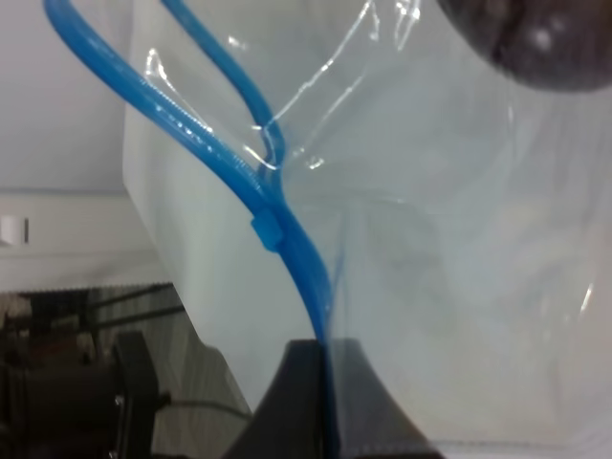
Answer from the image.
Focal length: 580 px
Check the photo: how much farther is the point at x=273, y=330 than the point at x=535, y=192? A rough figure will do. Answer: 7 inches
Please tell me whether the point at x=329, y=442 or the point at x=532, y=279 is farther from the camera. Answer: The point at x=532, y=279
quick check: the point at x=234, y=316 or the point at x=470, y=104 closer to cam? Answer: The point at x=470, y=104
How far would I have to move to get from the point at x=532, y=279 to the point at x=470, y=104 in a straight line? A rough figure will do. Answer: 3 inches
